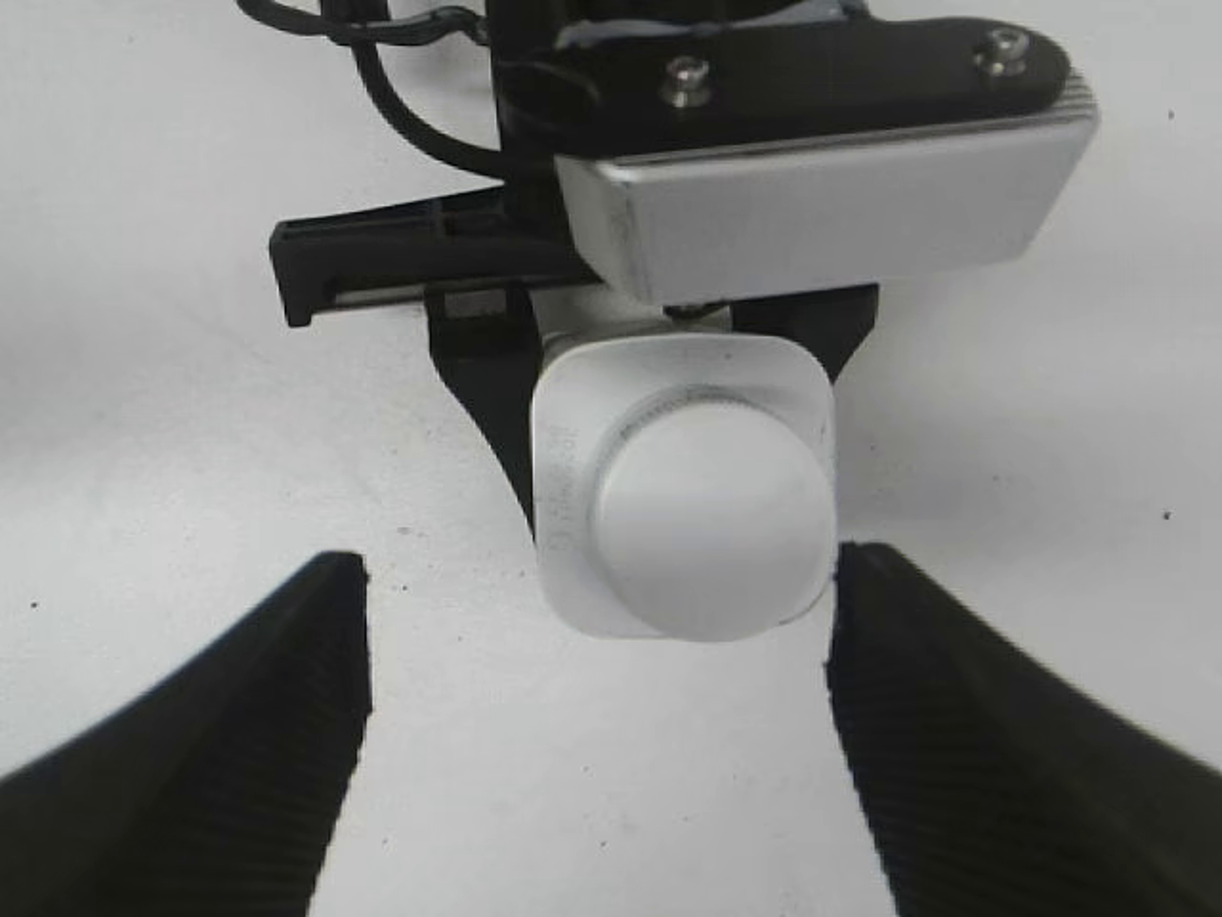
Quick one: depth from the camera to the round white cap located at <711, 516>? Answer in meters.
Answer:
About 0.154 meters.
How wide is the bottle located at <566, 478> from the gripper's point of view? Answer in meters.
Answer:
About 0.056 meters.
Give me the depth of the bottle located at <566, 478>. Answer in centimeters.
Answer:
About 17.5 centimeters.
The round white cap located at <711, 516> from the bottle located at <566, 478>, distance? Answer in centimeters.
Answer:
About 3.3 centimeters.
